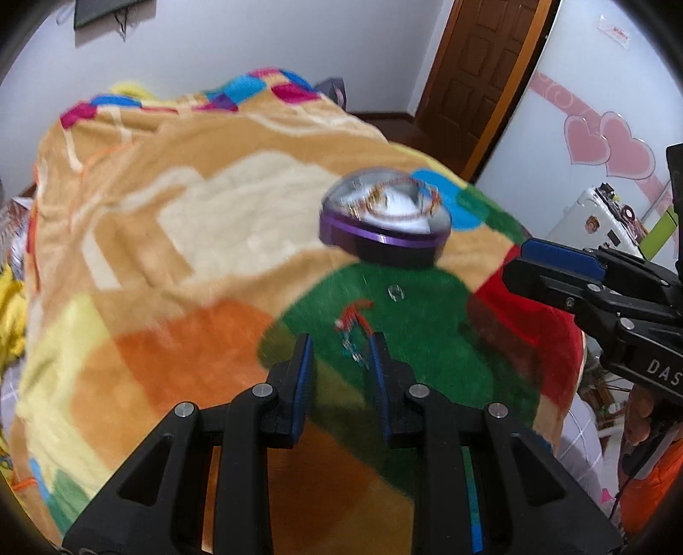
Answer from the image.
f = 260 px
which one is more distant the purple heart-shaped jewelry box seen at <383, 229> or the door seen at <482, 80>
The more distant is the door.
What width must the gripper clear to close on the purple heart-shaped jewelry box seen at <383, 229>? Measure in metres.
roughly 0.097 m
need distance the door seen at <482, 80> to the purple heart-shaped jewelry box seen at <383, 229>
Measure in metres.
Around 1.895 m, point to point.
